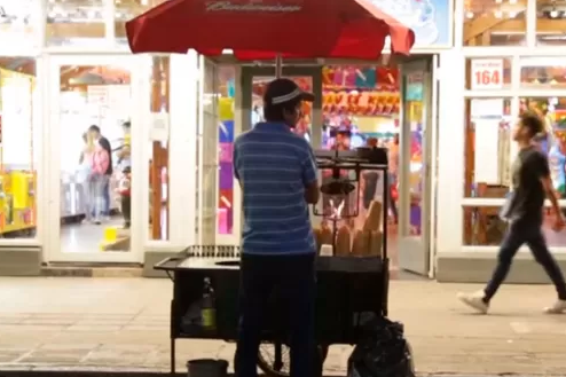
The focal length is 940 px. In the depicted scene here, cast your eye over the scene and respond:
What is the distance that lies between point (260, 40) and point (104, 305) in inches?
157

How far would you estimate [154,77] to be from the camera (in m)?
10.6

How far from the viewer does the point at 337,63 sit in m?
11.1

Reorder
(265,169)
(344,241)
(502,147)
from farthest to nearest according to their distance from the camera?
(502,147)
(344,241)
(265,169)

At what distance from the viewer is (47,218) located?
35.2 ft

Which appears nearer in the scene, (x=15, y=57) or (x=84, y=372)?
(x=84, y=372)

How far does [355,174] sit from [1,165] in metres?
5.85

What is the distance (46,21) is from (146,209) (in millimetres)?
2400

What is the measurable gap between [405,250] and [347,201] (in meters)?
4.96

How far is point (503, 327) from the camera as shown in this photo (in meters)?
8.11

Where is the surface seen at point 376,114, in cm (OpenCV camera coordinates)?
(125, -99, 1261)

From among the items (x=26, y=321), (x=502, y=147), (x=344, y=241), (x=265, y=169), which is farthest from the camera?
(x=502, y=147)

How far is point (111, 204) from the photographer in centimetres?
1082

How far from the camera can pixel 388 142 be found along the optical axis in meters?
12.9

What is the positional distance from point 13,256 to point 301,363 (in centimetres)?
608

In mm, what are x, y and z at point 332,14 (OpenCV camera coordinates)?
(302, -1054, 5717)

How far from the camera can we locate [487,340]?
756 cm

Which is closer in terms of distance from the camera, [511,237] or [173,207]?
[511,237]

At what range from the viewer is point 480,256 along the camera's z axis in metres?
10.3

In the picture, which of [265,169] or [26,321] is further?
[26,321]

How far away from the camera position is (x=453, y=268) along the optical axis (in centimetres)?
1035

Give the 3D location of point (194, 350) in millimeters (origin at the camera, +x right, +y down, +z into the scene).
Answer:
(-681, 1239, 7238)

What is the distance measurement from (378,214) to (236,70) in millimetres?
5026
